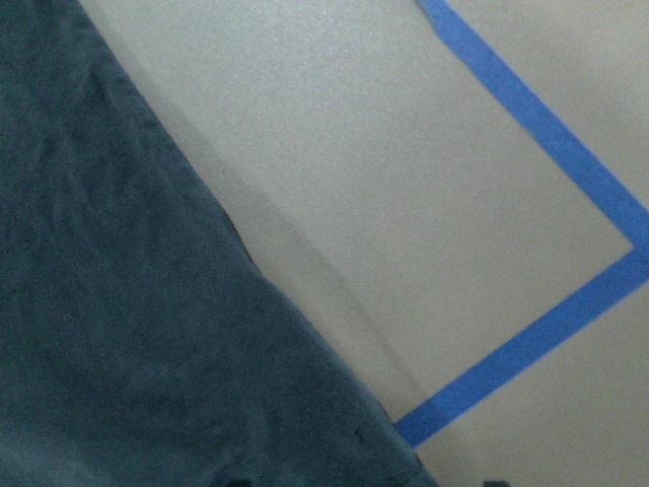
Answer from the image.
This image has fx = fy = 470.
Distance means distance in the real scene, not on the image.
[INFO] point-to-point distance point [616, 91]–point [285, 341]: 13.6 cm
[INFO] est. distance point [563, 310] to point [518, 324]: 1.4 cm
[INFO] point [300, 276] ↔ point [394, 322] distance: 3.7 cm
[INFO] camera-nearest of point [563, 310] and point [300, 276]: Point [563, 310]
